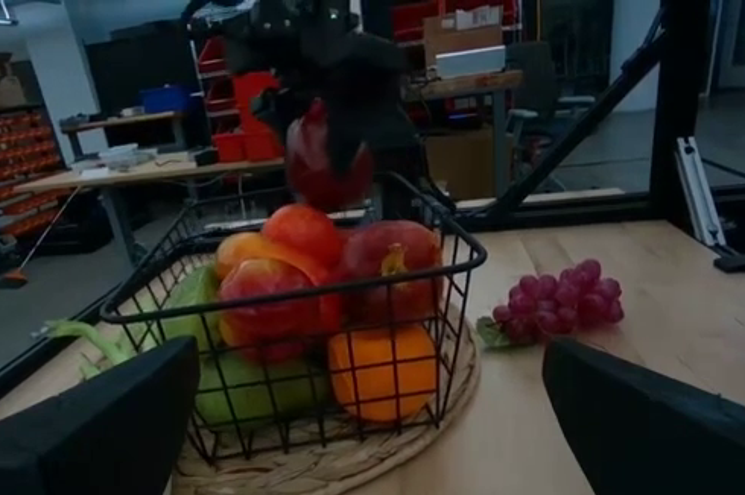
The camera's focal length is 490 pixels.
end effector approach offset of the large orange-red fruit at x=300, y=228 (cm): 25.0
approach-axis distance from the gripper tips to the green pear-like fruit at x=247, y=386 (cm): 17.0
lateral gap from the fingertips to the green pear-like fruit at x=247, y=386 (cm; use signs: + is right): -6.7
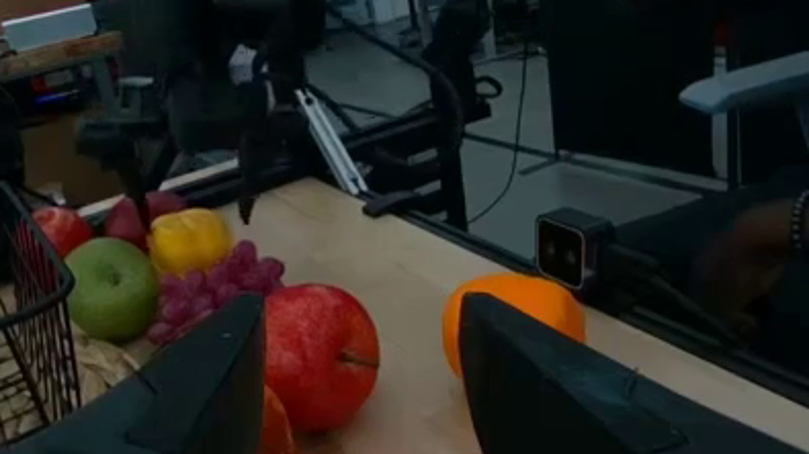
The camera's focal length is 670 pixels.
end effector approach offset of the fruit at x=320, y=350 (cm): 21.4
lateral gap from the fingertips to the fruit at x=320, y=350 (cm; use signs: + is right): -0.8
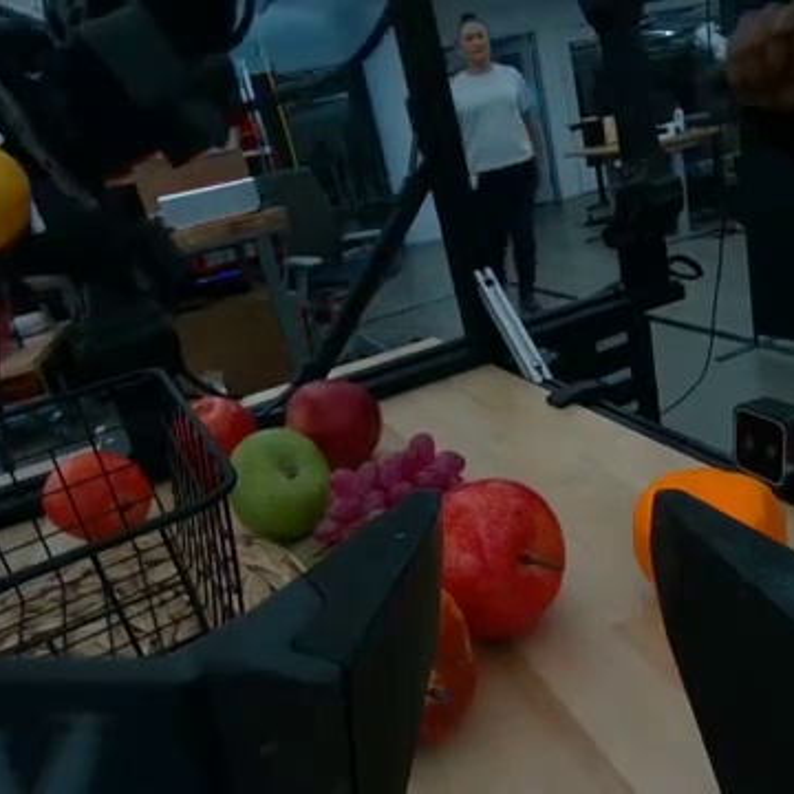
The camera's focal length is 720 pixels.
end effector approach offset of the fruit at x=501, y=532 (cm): 22.0
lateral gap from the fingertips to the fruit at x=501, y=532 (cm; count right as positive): -0.8
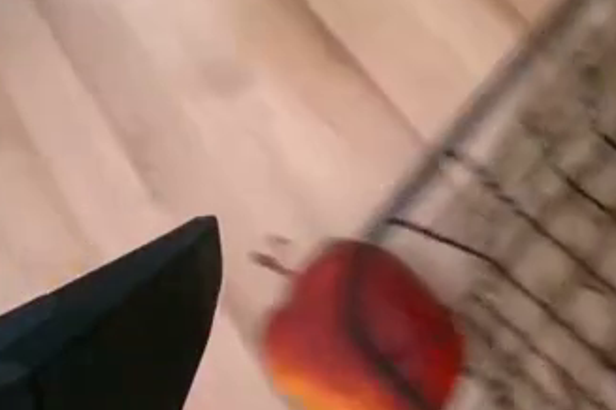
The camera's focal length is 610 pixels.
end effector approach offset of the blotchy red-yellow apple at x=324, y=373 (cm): 9.1
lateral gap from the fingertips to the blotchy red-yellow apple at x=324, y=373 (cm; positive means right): -3.5
